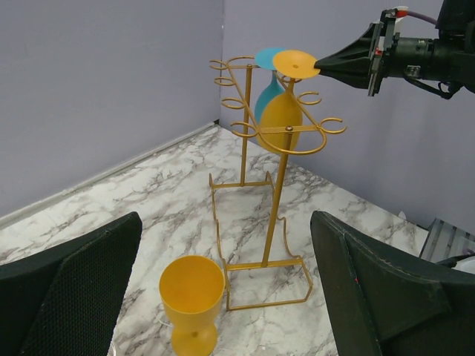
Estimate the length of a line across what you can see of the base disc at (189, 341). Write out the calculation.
True span: about 7.2 cm
Opposite edges: (171, 343), (216, 339)
Span in pixels = sqrt((216 - 171)^2 + (343 - 339)^2) = 45 px
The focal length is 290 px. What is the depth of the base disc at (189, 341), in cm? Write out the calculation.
Depth = focal length * true span / span in pixels = 290 * 7.2 / 45 = 46.4 cm
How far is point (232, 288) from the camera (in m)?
0.55
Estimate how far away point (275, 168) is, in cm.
86.0
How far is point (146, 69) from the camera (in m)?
0.75
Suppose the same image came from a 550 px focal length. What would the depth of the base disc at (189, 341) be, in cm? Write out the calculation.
Depth = focal length * true span / span in pixels = 550 * 7.2 / 45 = 88.0 cm
